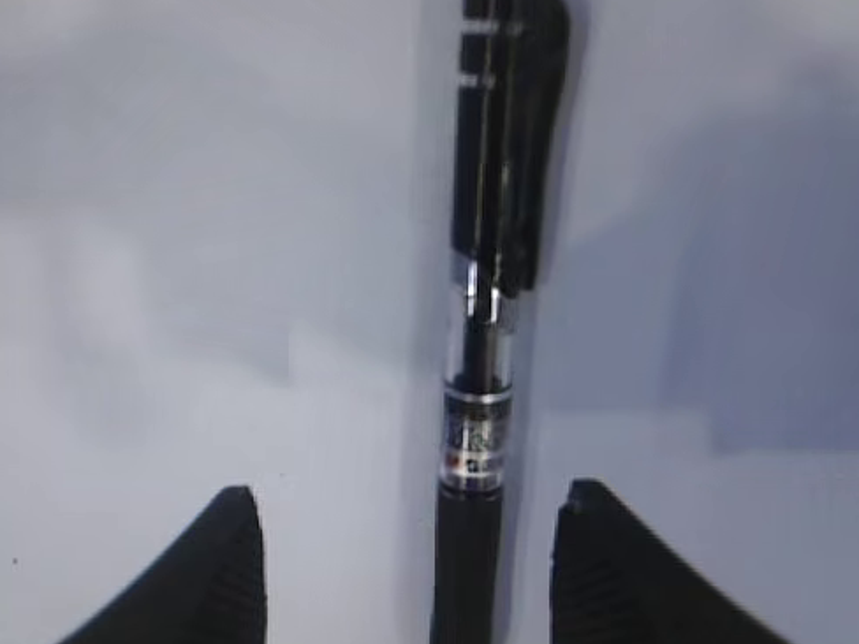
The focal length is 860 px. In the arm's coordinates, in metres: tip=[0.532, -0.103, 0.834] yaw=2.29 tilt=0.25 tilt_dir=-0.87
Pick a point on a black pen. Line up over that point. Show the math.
Black pen: at (518, 25)
Going straight down, the gripper lands at: (438, 417)
Offset right in the image ≈ 0.009 m
Offset up in the image ≈ 0.062 m
Image right, in the arm's axes = (cos(yaw), sin(yaw)) = (cos(2.29), sin(2.29)) = (-0.659, 0.752)
Image up, in the arm's axes = (-sin(yaw), cos(yaw)) = (-0.752, -0.659)
Move = offset right × image right + offset up × image up = 0.009 × (-0.659, 0.752) + 0.062 × (-0.752, -0.659) = (-0.053, -0.034) m
Goal = tip + move = (0.532, -0.103) + (-0.053, -0.034) = (0.479, -0.137) m
Length of the move = √((-0.053)² + (-0.034)²) = 0.063 m
Lined up to begin with (within 0.02 m)? 0.063 ≥ 0.02, so no
